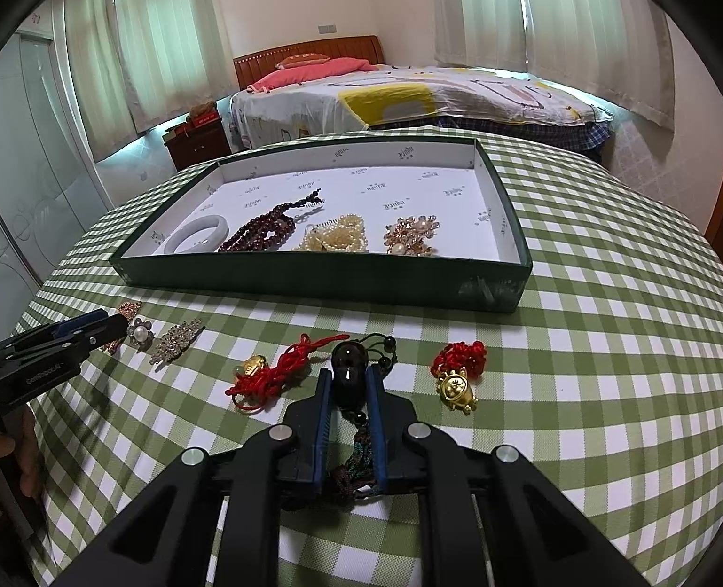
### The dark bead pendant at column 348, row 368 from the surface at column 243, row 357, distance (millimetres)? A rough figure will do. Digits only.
66

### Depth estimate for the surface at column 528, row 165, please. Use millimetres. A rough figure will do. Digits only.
283

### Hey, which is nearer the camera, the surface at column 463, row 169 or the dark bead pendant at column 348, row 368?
dark bead pendant at column 348, row 368

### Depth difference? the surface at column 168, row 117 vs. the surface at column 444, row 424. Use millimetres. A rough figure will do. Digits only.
1483

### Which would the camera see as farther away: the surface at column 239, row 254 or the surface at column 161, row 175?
surface at column 161, row 175

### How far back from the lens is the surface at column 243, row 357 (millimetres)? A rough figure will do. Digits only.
146

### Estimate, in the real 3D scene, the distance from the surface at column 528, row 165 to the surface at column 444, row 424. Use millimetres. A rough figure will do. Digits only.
321

